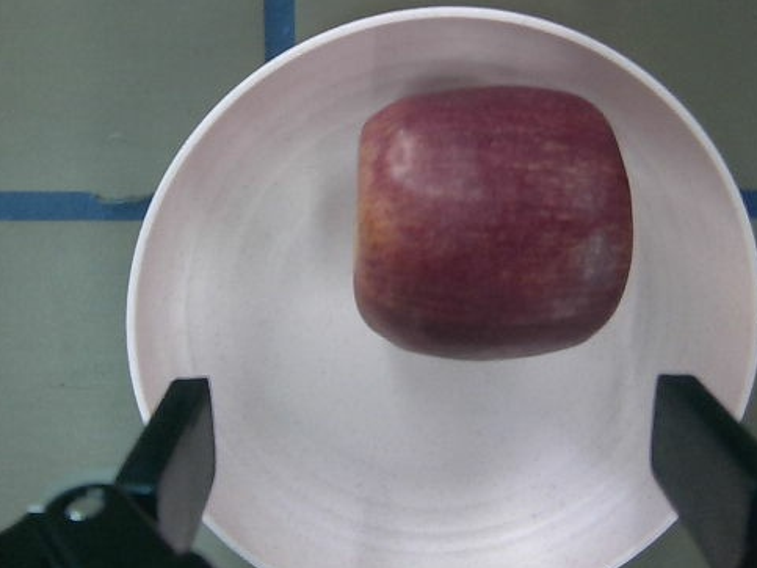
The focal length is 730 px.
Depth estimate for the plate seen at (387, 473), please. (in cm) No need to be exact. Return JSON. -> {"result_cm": 25}
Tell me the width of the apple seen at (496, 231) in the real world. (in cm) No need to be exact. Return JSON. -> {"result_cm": 6}
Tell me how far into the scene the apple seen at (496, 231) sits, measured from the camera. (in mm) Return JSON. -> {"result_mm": 161}
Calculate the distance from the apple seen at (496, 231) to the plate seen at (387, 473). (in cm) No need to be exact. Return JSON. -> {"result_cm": 13}
